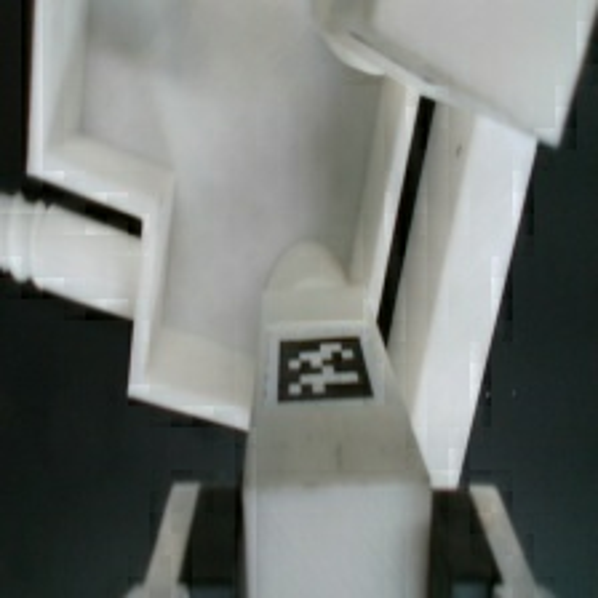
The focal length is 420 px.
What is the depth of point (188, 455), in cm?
16.6
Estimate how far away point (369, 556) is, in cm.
6.8
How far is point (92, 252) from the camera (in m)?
0.131
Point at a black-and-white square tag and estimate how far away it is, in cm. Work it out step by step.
Location: (313, 369)
Edge pixels: (277, 371), (363, 368)
Span in pixels = √((363 - 277)² + (371 - 368)²) = 86 px
Actual span ≈ 1.7 cm
Distance = focal length × actual span / span in pixels = 420 × 1.7 / 86 = 8.3 cm
